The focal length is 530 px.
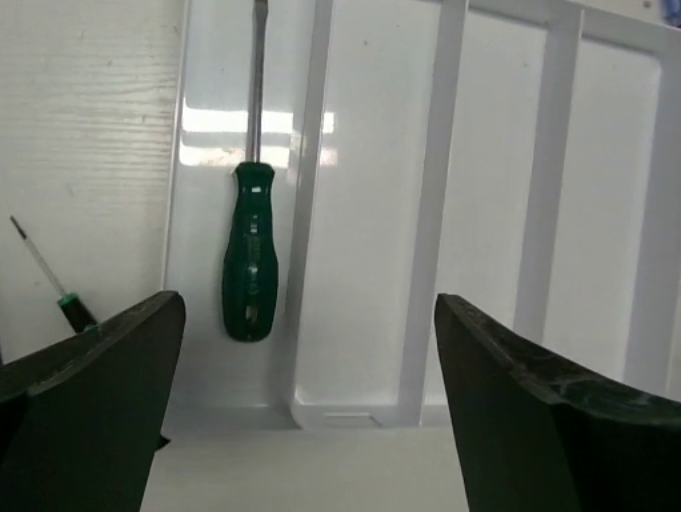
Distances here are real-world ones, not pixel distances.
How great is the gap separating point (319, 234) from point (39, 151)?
0.522ft

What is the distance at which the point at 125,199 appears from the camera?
285 mm

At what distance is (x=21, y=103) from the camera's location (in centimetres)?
26.5

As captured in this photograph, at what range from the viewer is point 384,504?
0.348 meters

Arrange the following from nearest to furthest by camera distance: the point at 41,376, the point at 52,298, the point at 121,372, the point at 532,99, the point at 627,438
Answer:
the point at 627,438 → the point at 41,376 → the point at 121,372 → the point at 52,298 → the point at 532,99

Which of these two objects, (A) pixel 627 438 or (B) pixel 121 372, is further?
(B) pixel 121 372

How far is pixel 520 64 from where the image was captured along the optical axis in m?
0.346

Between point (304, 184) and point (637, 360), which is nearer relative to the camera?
point (304, 184)

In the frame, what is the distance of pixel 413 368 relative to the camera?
0.334m

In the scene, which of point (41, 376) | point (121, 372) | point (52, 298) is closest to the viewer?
point (41, 376)

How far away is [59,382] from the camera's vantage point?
8.3 centimetres

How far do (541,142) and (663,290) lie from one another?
0.446ft

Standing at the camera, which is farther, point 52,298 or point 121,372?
point 52,298

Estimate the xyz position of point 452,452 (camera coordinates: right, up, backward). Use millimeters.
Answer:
(76, -134, -360)

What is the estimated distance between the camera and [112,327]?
0.112 meters

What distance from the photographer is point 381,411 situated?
0.334 m

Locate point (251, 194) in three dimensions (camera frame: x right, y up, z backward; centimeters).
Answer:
(-4.8, 3.3, -28.1)

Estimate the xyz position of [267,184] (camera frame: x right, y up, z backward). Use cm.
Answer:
(-4.0, 3.9, -28.2)

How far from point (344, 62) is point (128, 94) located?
0.125m

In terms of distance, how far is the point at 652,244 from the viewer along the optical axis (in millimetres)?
380

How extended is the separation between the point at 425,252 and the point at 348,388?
9.8 cm

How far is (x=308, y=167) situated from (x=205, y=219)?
0.066 meters

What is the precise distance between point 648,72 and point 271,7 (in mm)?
275
